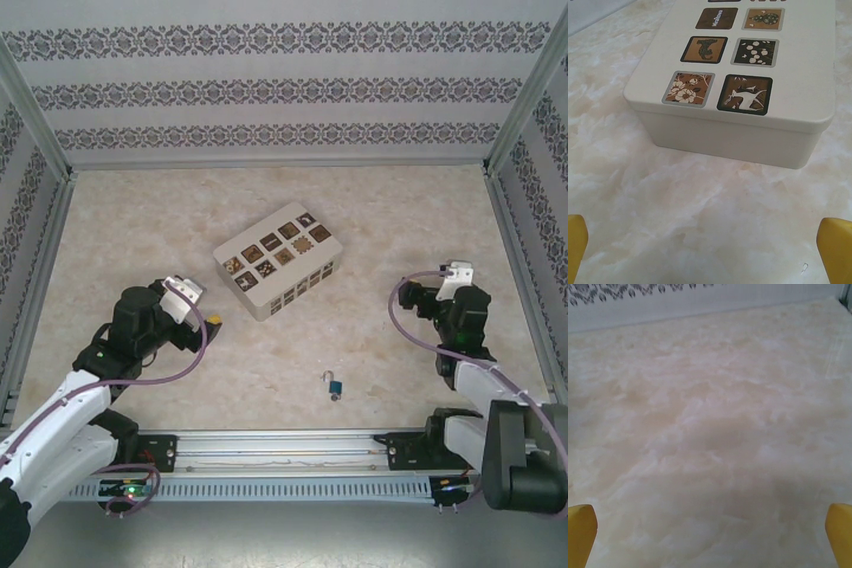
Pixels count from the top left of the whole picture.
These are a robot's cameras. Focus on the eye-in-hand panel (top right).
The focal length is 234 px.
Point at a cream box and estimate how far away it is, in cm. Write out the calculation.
Pixel: (751, 133)
Endpoints: (626, 84), (834, 84)
Size in pixels = 834 - 626 = 208 px
Physical size ≈ 17.7 cm
Distance from the camera = focal length * physical size / size in pixels = 234 * 17.7 / 208 = 19.9 cm
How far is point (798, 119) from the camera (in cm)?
16.7
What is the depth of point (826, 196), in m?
0.216
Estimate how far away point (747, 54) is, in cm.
21.1
